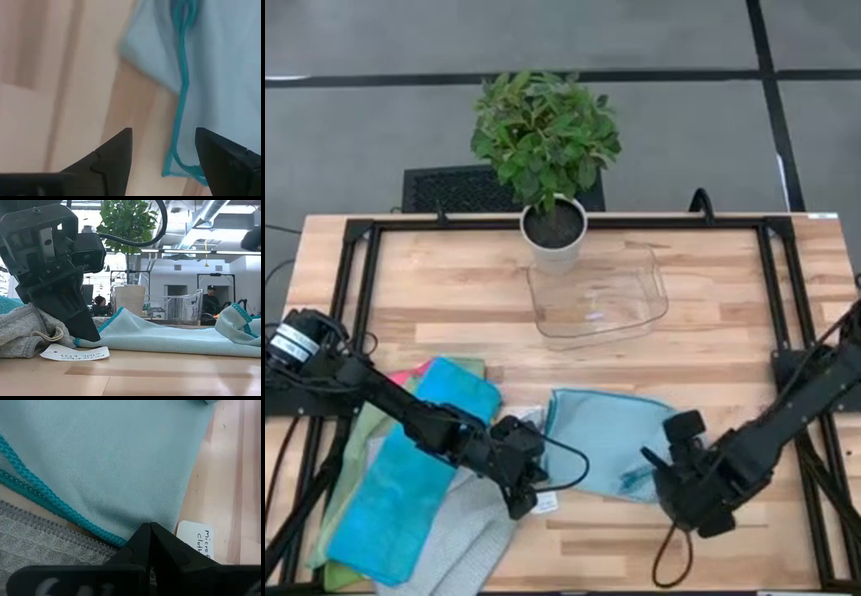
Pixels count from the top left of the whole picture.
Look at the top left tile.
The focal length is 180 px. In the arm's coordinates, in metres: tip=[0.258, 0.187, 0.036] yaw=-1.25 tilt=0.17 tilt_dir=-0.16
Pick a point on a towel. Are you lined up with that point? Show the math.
Towel: pixel (248, 73)
Going straight down, the gripper lands at: (154, 111)
Gap right in the image ≈ 0.085 m
Gap up in the image ≈ 0.033 m
Image right, in the arm's axes = (cos(yaw), sin(yaw)) = (cos(-1.25), sin(-1.25)) = (0.315, -0.949)
Image up, in the arm's axes = (-sin(yaw), cos(yaw)) = (0.949, 0.315)
Move = gap right · image right + gap up · image up = 0.085 · (0.315, -0.949) + 0.033 · (0.949, 0.315) = (0.058, -0.070) m
New position = tip + move = (0.258, 0.187) + (0.058, -0.070) = (0.316, 0.117) m
Distance to move = √(0.058² + (-0.070)²) = 0.091 m
Lined up (within 0.02 m)? 0.091 ≥ 0.02, so no
